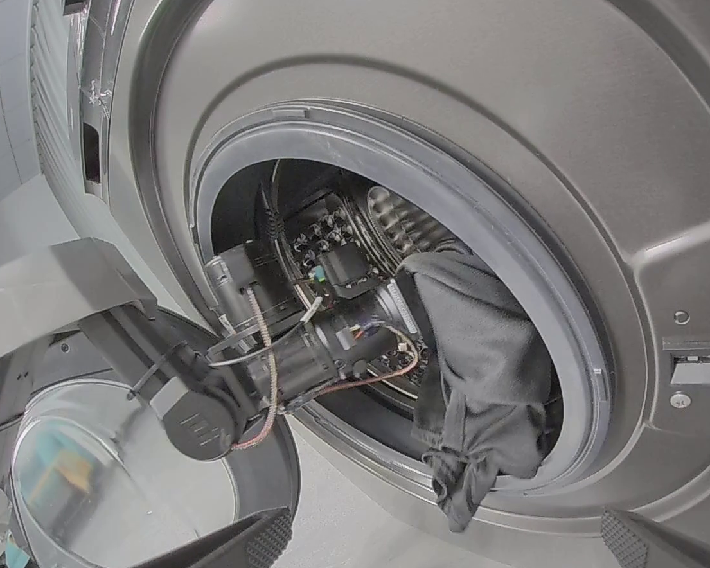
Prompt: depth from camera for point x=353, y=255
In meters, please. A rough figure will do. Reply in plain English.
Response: In camera coordinates, point x=353, y=255 has a depth of 0.28 m.

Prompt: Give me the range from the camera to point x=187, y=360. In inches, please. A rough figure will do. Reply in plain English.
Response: Point x=187, y=360 is at a depth of 9 in.

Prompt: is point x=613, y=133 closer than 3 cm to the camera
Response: nope

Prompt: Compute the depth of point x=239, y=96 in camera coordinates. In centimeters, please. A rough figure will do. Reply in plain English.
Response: In this image, the depth of point x=239, y=96 is roughly 15 cm.

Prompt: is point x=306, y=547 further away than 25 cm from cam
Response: yep

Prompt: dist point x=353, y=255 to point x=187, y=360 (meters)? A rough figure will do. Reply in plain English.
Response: Measured in 3D, the distance from point x=353, y=255 to point x=187, y=360 is 0.15 m.

